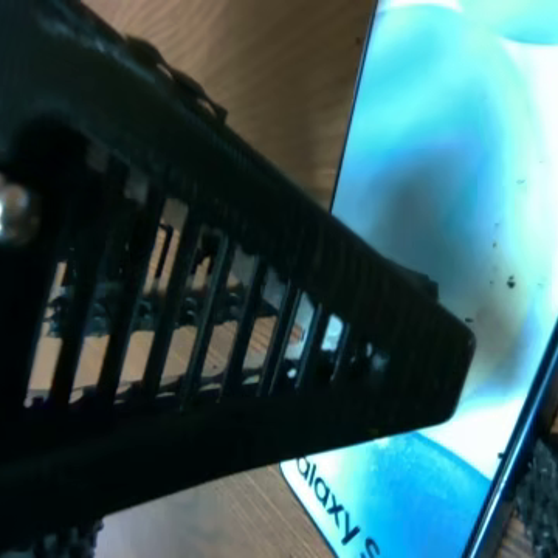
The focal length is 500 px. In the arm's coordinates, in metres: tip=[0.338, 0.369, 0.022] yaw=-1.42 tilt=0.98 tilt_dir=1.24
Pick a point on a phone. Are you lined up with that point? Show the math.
Phone: pixel (520, 106)
Spot straight below the gripper: (431, 429)
Error right in the picture ≈ 0.019 m
Error up in the picture ≈ 0.068 m
Picture right, in the arm's axes = (cos(yaw), sin(yaw)) = (cos(-1.42), sin(-1.42)) = (0.150, -0.989)
Picture up, in the arm's axes = (-sin(yaw), cos(yaw)) = (0.989, 0.150)
Move = error right · picture right + error up · picture up = 0.019 · (0.150, -0.989) + 0.068 · (0.989, 0.150) = (0.070, -0.009) m
Goal = tip + move = (0.338, 0.369) + (0.070, -0.009) = (0.408, 0.360) m
Length of the move = √(0.070² + (-0.009)²) = 0.071 m
Lined up (within 0.02 m)? 0.071 ≥ 0.02, so no
